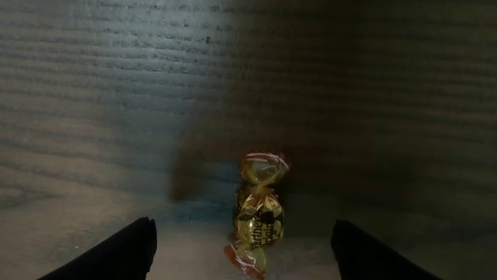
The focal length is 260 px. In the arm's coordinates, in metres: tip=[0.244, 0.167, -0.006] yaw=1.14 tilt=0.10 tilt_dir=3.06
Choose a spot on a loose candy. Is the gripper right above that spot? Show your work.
Loose candy: pixel (258, 214)
Spot straight below the gripper: (248, 220)
Gap right in the image ≈ 0.004 m
Gap up in the image ≈ 0.004 m
Image right, in the arm's axes = (cos(yaw), sin(yaw)) = (cos(1.14), sin(1.14)) = (0.418, 0.909)
Image up, in the arm's axes = (-sin(yaw), cos(yaw)) = (-0.909, 0.418)
Move = gap right × image right + gap up × image up = 0.004 × (0.418, 0.909) + 0.004 × (-0.909, 0.418) = (-0.002, 0.005) m
Goal = tip + move = (0.244, 0.167) + (-0.002, 0.005) = (0.242, 0.172) m
Length of the move = √((-0.002)² + 0.005²) = 0.005 m
Lined up (within 0.02 m)? 0.005 < 0.02, so yes
